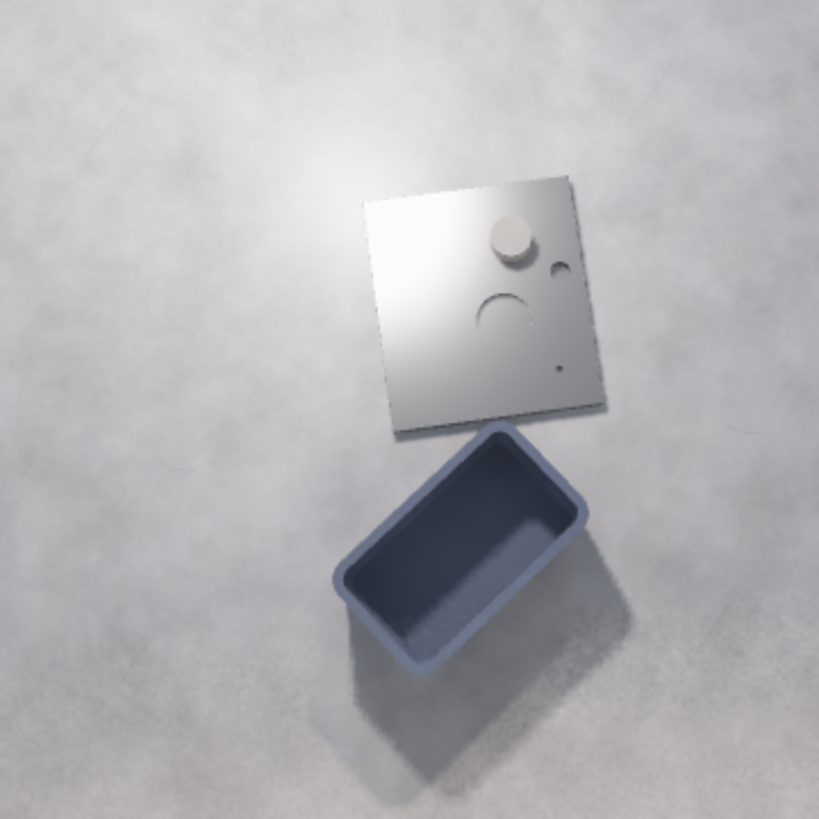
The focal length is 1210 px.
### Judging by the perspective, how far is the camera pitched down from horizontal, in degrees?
80 degrees

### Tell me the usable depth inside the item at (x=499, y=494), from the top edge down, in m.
0.065 m

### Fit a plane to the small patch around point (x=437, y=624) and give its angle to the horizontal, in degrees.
0 degrees

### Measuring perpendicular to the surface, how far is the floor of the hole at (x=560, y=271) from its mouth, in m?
0.008 m

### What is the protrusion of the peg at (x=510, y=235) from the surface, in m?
0.015 m

